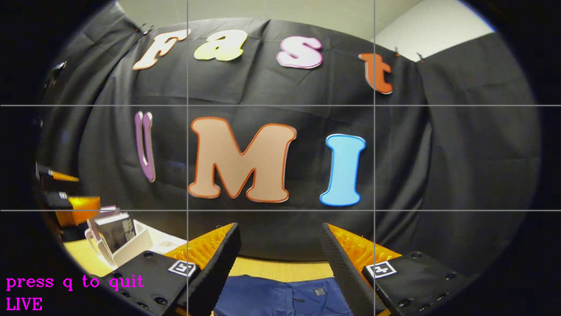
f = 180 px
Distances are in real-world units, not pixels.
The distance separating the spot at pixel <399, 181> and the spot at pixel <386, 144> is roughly 200 millimetres.
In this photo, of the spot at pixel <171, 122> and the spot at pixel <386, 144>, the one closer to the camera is the spot at pixel <171, 122>.
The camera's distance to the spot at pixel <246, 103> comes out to 566 millimetres.
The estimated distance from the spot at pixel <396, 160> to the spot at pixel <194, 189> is 811 millimetres.
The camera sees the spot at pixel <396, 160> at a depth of 617 millimetres.
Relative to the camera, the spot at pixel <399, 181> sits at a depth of 614 millimetres.
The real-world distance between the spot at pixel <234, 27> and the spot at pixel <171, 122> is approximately 573 millimetres.
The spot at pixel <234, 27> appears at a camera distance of 554 millimetres.
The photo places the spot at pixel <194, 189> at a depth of 533 millimetres.
